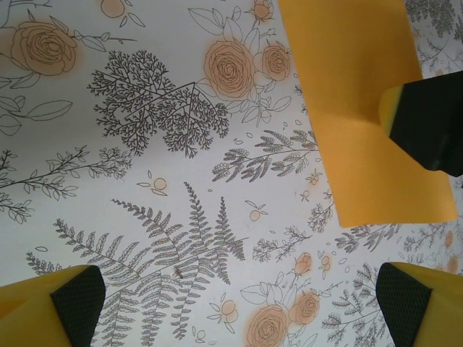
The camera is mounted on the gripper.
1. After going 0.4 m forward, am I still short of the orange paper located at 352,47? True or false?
False.
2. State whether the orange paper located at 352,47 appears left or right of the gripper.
Right.
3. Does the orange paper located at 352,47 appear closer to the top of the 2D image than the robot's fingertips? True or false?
True.
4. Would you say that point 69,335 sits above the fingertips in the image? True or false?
False.
